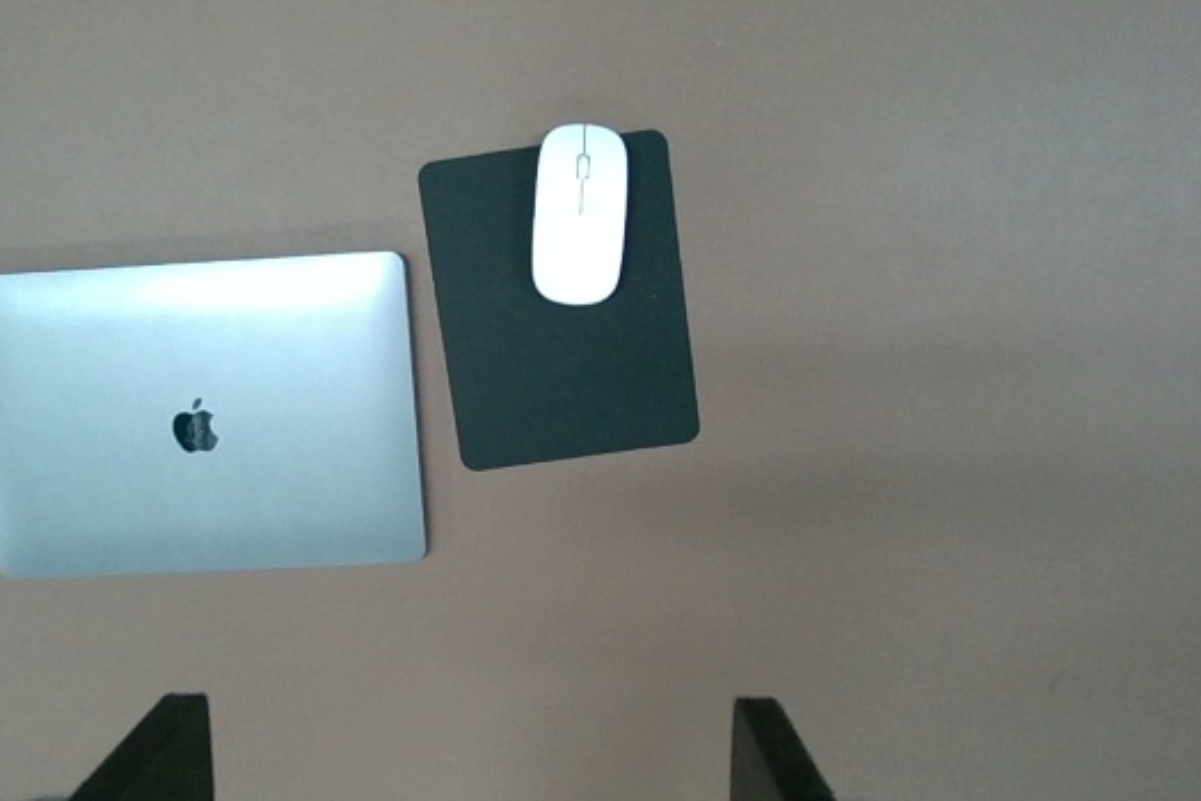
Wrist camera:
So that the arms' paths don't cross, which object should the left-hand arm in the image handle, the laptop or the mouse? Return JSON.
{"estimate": "the laptop"}

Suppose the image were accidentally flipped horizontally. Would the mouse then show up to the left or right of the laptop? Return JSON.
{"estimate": "left"}

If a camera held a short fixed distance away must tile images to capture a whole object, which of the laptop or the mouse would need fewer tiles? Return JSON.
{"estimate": "the mouse"}

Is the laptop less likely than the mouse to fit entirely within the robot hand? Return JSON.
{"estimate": "yes"}

